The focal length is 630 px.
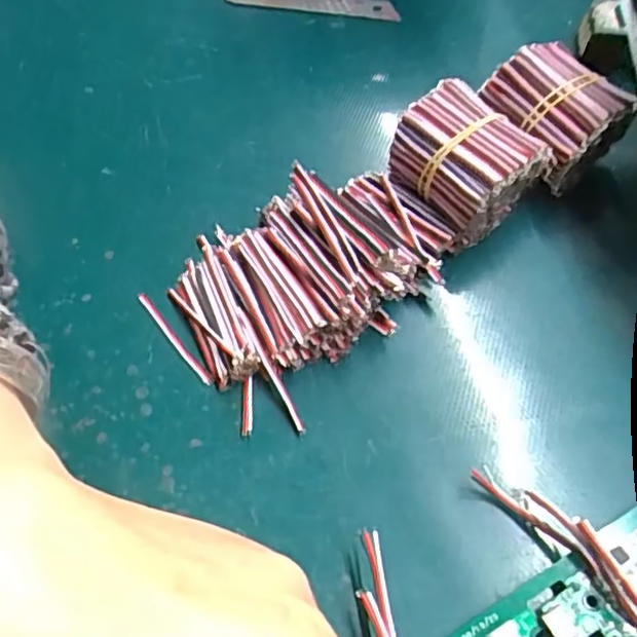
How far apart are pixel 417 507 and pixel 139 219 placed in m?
0.16

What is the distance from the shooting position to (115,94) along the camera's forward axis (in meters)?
0.31

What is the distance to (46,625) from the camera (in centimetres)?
11.0

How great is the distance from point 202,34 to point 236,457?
22.6 centimetres

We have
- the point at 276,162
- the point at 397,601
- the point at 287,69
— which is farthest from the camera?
the point at 287,69

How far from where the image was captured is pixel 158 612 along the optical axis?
118mm

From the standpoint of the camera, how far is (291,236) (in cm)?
22.6

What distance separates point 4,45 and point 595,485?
342 mm

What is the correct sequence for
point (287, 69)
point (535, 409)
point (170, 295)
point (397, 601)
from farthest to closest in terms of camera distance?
point (287, 69) > point (170, 295) > point (535, 409) > point (397, 601)

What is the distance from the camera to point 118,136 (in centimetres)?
29.5

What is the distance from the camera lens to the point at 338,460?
20.8 cm

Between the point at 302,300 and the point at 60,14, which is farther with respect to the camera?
the point at 60,14

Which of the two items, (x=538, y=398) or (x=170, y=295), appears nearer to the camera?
(x=538, y=398)

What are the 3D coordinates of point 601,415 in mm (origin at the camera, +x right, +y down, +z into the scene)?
(96, 33, 213)

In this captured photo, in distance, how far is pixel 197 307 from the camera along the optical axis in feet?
0.77

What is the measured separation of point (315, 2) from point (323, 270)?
0.19 meters

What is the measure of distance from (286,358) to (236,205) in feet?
0.26

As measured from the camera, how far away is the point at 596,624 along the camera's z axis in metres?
0.17

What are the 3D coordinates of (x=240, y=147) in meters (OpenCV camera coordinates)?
(-0.035, -0.076, 0.282)

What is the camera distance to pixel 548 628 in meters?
0.17

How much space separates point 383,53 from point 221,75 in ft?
0.27

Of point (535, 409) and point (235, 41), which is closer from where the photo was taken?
point (535, 409)

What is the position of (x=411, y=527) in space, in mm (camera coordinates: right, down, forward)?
(29, 65, 196)
